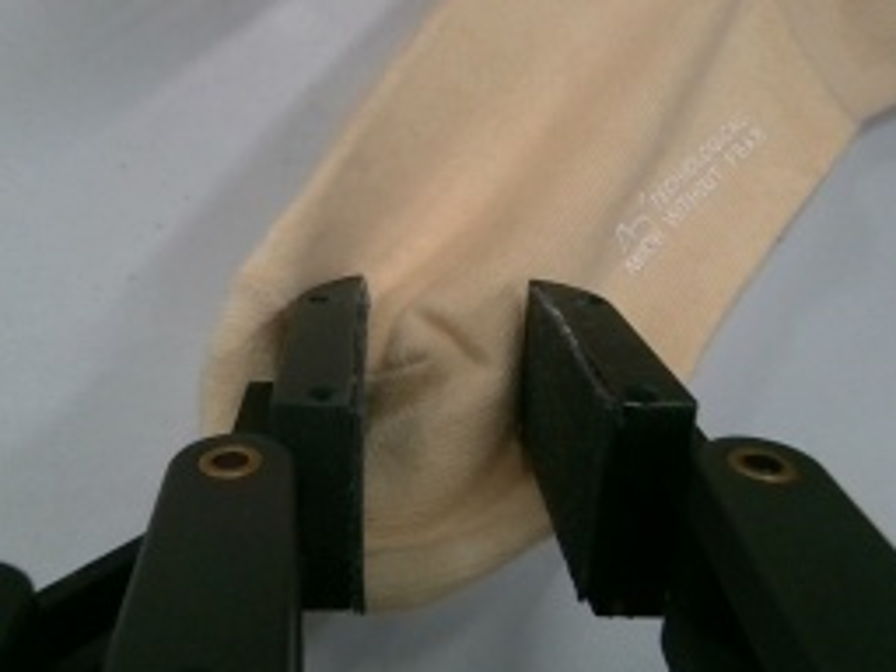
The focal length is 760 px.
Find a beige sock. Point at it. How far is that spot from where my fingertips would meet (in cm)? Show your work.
Where the fingertips would meet: at (438, 349), depth ≈ 11.2 cm
Beige sock: at (614, 110), depth ≈ 12.2 cm
Ahead = object depth − fingertip depth = 12.2 − 11.2 = 1.0 cm
Right of the fingertips ≈ 2.9 cm
Down from the fingertips ≈ -3.8 cm
Total distance = √(ahead² + right² + down²) = √(1.0² + 2.9² + (-3.8)²) = 4.9 cm
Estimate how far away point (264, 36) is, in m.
0.14
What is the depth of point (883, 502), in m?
0.13
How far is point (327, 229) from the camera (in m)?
0.10
